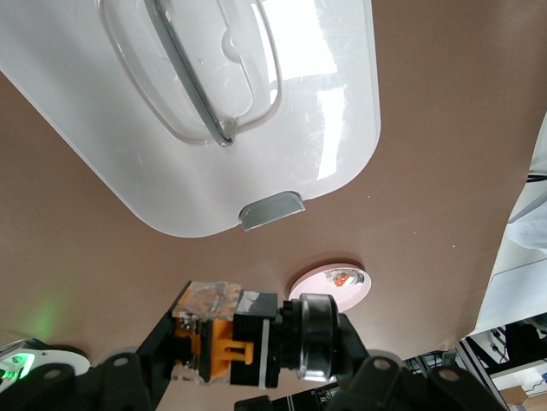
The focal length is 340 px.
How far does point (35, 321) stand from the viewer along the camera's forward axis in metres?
0.630

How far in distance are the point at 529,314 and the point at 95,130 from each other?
1367 mm

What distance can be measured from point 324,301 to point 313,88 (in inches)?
6.68

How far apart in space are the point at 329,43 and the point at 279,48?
35 mm

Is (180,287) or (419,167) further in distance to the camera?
(180,287)

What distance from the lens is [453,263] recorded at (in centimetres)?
76.3

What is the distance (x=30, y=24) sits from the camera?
19.6 cm

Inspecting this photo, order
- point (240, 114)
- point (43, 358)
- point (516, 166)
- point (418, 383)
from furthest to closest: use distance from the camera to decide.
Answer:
1. point (43, 358)
2. point (516, 166)
3. point (240, 114)
4. point (418, 383)

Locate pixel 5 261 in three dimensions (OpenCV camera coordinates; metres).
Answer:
(-0.412, 0.086, 0.516)

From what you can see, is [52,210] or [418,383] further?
[52,210]

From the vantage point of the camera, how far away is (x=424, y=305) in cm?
88.7

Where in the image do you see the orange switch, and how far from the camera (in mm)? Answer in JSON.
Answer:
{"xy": [244, 336], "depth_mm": 122}

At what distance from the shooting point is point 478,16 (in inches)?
15.50

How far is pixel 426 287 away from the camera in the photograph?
821 mm

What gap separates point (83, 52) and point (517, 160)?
651 millimetres

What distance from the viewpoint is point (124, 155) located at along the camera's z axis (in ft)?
0.858

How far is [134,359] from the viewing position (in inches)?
4.42

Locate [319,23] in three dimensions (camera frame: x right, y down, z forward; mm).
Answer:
(30, -120, 222)
